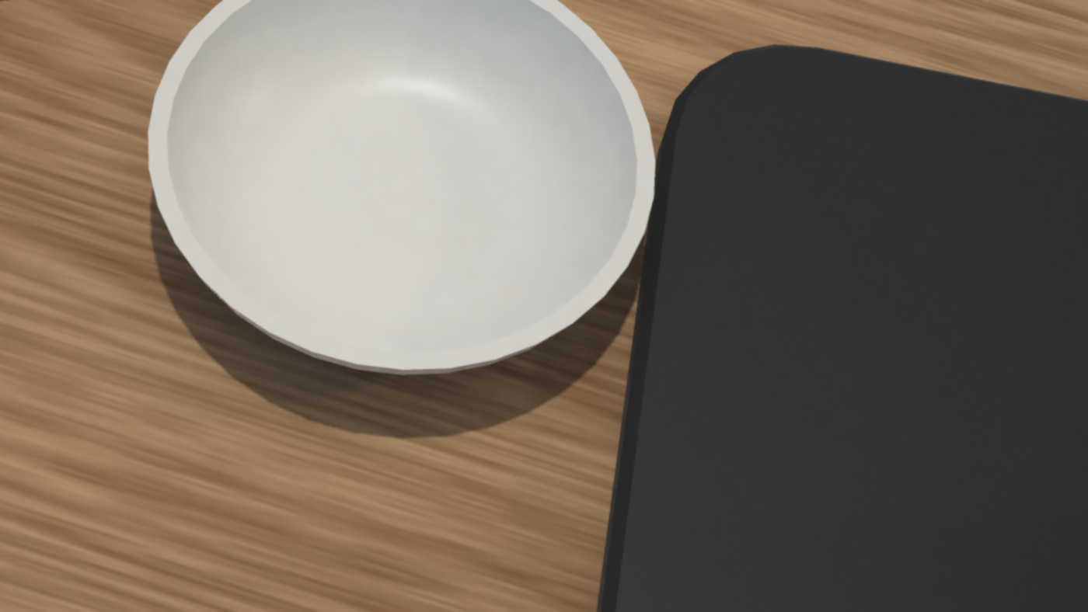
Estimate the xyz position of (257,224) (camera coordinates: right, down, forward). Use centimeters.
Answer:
(-4.7, -1.4, 35.2)

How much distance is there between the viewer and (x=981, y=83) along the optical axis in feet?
1.252

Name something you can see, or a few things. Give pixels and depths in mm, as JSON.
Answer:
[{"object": "bowl", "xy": [402, 174], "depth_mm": 362}]

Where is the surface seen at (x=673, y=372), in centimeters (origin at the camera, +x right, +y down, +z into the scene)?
(2.1, 1.1, 34.3)

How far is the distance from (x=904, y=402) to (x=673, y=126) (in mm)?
63

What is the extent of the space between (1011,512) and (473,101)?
0.377ft

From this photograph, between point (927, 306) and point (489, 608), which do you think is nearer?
point (489, 608)

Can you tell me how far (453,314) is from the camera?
0.349 meters

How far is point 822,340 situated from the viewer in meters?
0.350

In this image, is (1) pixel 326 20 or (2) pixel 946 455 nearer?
(2) pixel 946 455

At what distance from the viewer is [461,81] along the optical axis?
1.217 feet

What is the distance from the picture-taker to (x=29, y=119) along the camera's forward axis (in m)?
0.362

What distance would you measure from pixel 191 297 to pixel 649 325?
0.246 feet

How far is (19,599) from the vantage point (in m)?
0.319

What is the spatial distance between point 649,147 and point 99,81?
9.6cm

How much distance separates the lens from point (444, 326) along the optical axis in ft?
1.138

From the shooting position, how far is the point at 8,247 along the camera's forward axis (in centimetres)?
34.9
